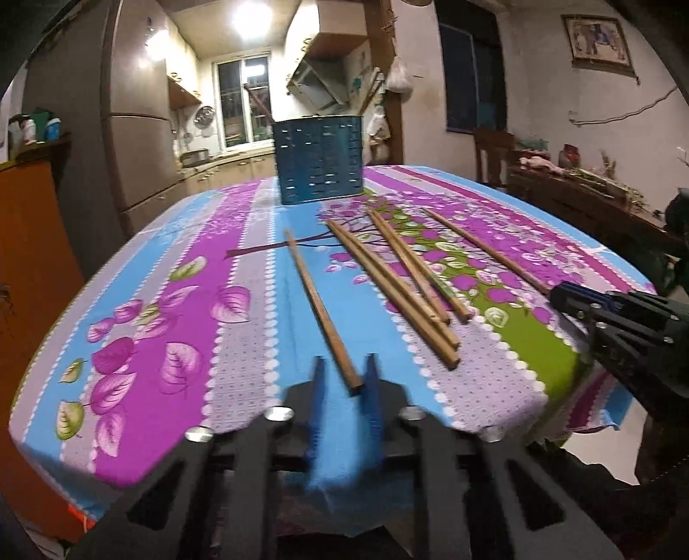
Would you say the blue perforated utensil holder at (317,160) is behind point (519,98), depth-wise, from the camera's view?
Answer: No
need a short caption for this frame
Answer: Gripper reaching for chopsticks on table
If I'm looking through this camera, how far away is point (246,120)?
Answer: 2855 mm from the camera.
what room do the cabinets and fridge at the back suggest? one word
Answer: Kitchen
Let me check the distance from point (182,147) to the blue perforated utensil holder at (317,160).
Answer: Best guess: 3399 mm.
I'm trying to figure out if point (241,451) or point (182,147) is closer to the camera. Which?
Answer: point (241,451)
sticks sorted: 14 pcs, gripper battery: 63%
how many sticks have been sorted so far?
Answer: 14 pcs have been sorted so far.
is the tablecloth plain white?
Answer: No, it's multicolored with leaves and flowers.
